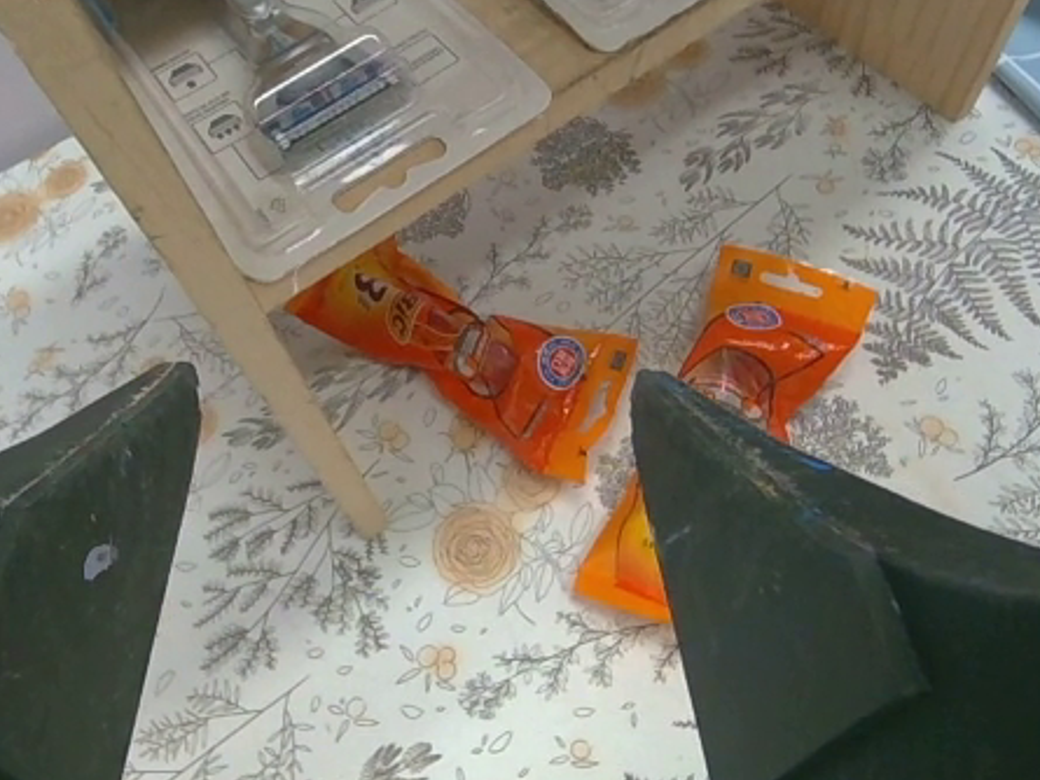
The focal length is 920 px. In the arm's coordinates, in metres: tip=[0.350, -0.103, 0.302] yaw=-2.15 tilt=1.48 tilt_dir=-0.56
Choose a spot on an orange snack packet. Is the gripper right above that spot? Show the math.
Orange snack packet: pixel (545, 386)
Where the gripper would land: (515, 697)
Gap right in the image ≈ 0.023 m
Gap up in the image ≈ 0.126 m
Image right, in the arm's axes = (cos(yaw), sin(yaw)) = (cos(-2.15), sin(-2.15)) = (-0.547, -0.837)
Image up, in the arm's axes = (-sin(yaw), cos(yaw)) = (0.837, -0.547)
Move = gap right * image right + gap up * image up = 0.023 * (-0.547, -0.837) + 0.126 * (0.837, -0.547) = (0.093, -0.088) m
Goal = tip + move = (0.350, -0.103) + (0.093, -0.088) = (0.443, -0.191) m
Distance to move = sqrt(0.093^2 + (-0.088)^2) = 0.128 m
Lined up (within 0.02 m)? 0.128 >= 0.02, so no
